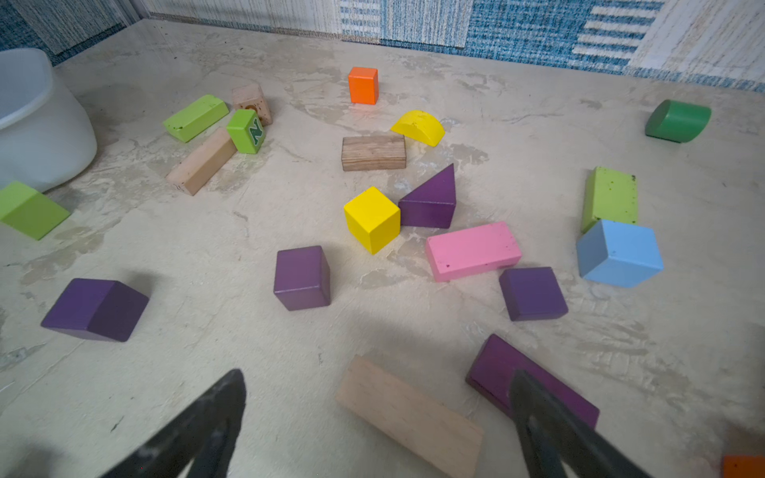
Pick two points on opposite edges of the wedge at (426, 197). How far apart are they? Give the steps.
Actual size ≈ 4.0 cm
Edge pixels: (401, 199), (455, 195)
Size in the image = √((455 − 401)² + (199 − 195)²) = 54 px
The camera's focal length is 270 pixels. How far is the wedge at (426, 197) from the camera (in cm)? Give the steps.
Depth = focal length × actual size / size in the image = 270 × 4.0 / 54 = 20.0 cm
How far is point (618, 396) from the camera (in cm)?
15.3
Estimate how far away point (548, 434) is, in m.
0.075
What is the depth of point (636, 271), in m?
0.169
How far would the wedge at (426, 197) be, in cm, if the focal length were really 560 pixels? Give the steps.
Depth = focal length × actual size / size in the image = 560 × 4.0 / 54 = 41.5 cm
